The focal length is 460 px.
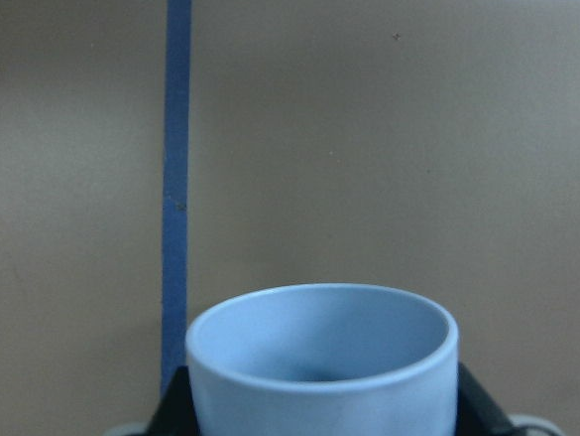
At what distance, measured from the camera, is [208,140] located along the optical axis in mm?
186

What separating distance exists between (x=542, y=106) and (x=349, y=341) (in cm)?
13.1

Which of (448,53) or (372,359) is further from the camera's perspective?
(448,53)

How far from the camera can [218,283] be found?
18.6 cm

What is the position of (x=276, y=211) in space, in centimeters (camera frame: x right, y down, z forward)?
(-0.6, -0.3, 18.8)

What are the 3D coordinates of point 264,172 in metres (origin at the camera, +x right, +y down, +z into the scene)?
(-0.011, -0.019, 0.188)

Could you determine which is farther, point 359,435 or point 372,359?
point 372,359

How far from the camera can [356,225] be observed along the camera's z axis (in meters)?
0.192

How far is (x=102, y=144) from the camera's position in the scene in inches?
7.16

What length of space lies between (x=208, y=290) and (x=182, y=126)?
0.067m

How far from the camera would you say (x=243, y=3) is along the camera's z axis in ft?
0.618

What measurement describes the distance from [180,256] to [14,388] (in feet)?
0.268

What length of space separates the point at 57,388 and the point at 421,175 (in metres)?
0.170

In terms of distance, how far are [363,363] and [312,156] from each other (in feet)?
0.273

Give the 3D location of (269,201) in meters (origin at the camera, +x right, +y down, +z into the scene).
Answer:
(-0.009, -0.007, 0.188)

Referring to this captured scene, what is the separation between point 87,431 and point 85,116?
124 millimetres

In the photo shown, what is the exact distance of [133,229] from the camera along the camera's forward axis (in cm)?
18.3

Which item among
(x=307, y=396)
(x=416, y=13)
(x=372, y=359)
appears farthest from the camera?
(x=416, y=13)

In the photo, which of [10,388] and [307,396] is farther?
[10,388]

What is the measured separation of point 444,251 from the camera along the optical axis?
0.640ft

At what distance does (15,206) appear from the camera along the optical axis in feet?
0.584

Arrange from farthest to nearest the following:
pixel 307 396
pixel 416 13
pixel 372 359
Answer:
pixel 416 13
pixel 372 359
pixel 307 396

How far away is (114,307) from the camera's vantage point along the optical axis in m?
0.181
